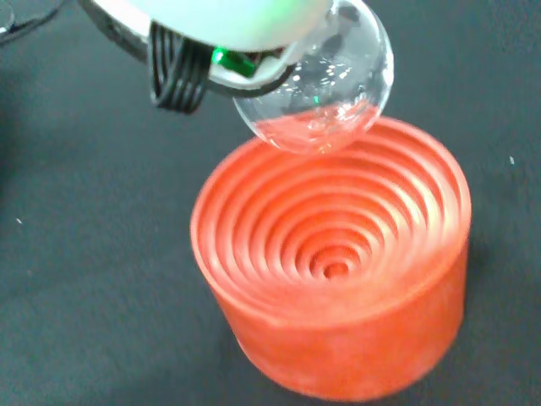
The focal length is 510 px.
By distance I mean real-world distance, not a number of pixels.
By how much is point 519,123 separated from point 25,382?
0.253 m

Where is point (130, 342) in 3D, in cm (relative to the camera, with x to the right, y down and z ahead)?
(-5.9, 5.8, 21.6)

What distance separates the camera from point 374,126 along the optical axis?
0.200 metres

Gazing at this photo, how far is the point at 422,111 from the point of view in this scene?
0.913 feet

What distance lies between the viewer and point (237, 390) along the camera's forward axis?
192mm

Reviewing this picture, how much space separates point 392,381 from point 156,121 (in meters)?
0.221

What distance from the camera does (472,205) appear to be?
0.227 metres

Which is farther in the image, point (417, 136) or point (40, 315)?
point (40, 315)

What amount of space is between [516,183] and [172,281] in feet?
0.522

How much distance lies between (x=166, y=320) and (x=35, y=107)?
0.748 ft

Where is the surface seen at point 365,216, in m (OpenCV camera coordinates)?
(0.036, 0.005, 0.202)

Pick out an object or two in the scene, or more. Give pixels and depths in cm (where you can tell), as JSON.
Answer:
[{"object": "red ribbed stand", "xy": [338, 263], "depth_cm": 20.7}, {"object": "round-bottom flask", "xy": [325, 94]}]

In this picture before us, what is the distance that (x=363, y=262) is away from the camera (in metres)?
0.200

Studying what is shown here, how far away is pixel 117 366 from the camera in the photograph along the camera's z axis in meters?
0.209

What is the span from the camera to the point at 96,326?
0.225 meters

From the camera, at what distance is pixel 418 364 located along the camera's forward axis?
0.571 ft

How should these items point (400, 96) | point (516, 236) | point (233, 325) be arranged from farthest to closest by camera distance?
1. point (400, 96)
2. point (516, 236)
3. point (233, 325)

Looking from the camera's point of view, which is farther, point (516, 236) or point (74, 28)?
point (74, 28)
